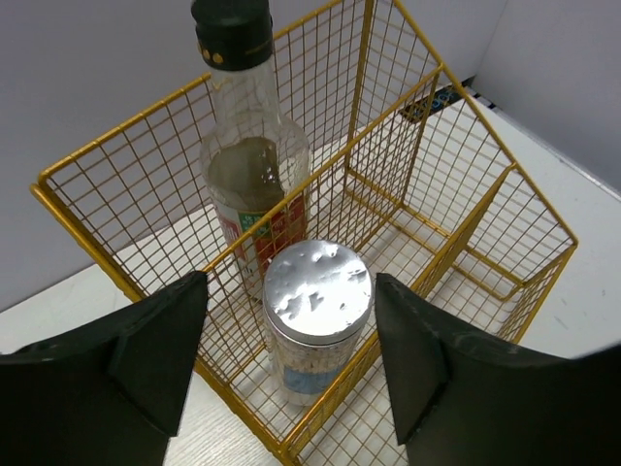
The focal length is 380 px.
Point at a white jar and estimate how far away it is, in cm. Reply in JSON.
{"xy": [317, 285], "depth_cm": 19.6}
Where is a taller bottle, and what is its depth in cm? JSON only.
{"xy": [255, 149], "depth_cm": 20.1}
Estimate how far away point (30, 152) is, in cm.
29.3
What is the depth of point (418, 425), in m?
0.09
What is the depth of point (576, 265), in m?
0.41
